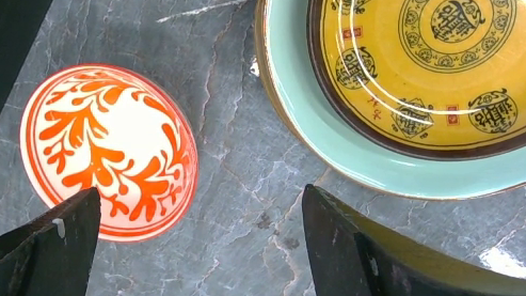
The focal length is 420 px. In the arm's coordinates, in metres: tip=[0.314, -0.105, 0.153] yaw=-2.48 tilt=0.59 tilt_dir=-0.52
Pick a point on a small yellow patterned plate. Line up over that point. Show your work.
Small yellow patterned plate: at (439, 14)
Where the gripper would land: (256, 103)
Error right in the picture: about 0.097 m
Error up in the picture: about 0.058 m
Picture right, in the arm's axes = (cos(yaw), sin(yaw)) = (cos(-2.48), sin(-2.48)) = (-0.789, -0.614)
Picture up, in the arm's axes = (-sin(yaw), cos(yaw)) = (0.614, -0.789)
Move = error right * picture right + error up * picture up = 0.097 * (-0.789, -0.614) + 0.058 * (0.614, -0.789) = (-0.041, -0.105) m
Target = tip + move = (0.314, -0.105) + (-0.041, -0.105) = (0.273, -0.210) m
Length of the move = sqrt((-0.041)^2 + (-0.105)^2) = 0.113 m
Lined up already (within 0.02 m)? 0.113 >= 0.02, so no
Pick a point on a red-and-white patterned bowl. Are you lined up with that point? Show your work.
Red-and-white patterned bowl: at (110, 151)
Where the gripper would land: (256, 103)
Error right in the picture: about -0.100 m
Error up in the picture: about -0.036 m
Picture right, in the arm's axes = (cos(yaw), sin(yaw)) = (cos(-2.48), sin(-2.48)) = (-0.789, -0.614)
Picture up, in the arm's axes = (-sin(yaw), cos(yaw)) = (0.614, -0.789)
Move = error right * picture right + error up * picture up = -0.100 * (-0.789, -0.614) + (-0.036) * (0.614, -0.789) = (0.057, 0.090) m
Target = tip + move = (0.314, -0.105) + (0.057, 0.090) = (0.371, -0.015) m
Length of the move = sqrt(0.057^2 + 0.090^2) = 0.107 m
Lined up (within 0.02 m)? 0.107 >= 0.02, so no
